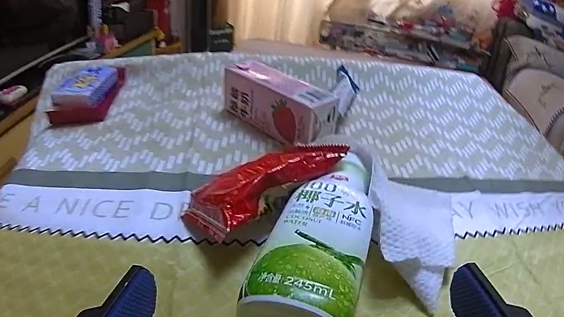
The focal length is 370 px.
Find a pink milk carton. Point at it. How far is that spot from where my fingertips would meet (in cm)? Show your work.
Where the fingertips would meet: at (299, 265), depth ≈ 13.1 cm
Pink milk carton: at (280, 105), depth ≈ 32.5 cm
Ahead = object depth − fingertip depth = 32.5 − 13.1 = 19.4 cm
Right of the fingertips ≈ -1.7 cm
Down from the fingertips ≈ -9.4 cm
Straight-line distance = √(ahead² + right² + down²) = √(19.4² + (-1.7)² + (-9.4)²) = 21.6 cm
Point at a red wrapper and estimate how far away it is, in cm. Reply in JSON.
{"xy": [238, 195], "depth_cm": 21.1}
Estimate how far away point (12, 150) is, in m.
1.08
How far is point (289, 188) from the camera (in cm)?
23.4
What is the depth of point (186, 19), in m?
2.30
